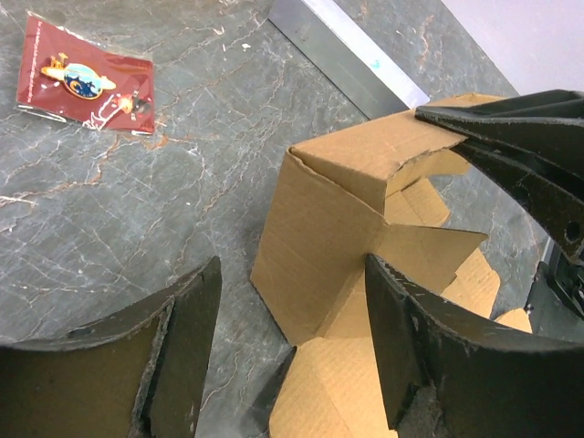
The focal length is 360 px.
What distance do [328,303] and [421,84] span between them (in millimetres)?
371

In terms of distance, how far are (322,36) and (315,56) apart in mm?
20

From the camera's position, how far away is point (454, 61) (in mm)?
533

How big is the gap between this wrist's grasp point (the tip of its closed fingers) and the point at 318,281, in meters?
0.025

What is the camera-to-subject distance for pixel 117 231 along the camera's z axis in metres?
0.190

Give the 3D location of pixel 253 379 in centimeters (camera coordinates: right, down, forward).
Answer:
(-2.4, 8.6, 19.2)

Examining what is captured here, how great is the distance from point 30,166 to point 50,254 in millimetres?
49

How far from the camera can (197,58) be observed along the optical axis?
10.71 inches

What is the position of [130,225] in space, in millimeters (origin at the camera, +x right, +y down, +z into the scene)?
(-91, 3, 194)

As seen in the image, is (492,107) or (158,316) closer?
(158,316)

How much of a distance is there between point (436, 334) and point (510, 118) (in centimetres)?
13.5

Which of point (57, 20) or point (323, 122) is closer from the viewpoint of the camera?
point (57, 20)

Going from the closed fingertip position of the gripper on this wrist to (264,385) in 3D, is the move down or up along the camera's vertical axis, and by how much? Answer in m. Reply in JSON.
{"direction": "down", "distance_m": 0.071}

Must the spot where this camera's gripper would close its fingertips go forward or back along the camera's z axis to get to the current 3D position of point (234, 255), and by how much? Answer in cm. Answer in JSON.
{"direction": "forward", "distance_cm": 6.9}

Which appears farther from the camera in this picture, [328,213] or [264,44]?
[264,44]

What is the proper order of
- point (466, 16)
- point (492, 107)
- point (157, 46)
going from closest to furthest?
point (492, 107) → point (157, 46) → point (466, 16)

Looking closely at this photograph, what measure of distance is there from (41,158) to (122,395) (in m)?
0.171

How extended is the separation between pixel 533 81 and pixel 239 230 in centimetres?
65.9

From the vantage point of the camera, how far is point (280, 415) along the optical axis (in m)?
0.187

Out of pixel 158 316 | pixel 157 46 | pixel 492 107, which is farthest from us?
pixel 157 46

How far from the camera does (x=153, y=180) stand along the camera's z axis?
0.212 m

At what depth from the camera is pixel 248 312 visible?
0.207m

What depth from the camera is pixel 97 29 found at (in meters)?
0.238

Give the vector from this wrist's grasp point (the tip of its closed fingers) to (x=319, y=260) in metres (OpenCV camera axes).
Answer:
(0.012, -0.001, 0.014)

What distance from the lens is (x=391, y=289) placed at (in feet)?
0.361

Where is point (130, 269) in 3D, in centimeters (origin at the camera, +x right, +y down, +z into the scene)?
(-8.7, 2.6, 18.5)

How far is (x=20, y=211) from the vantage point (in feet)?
0.561
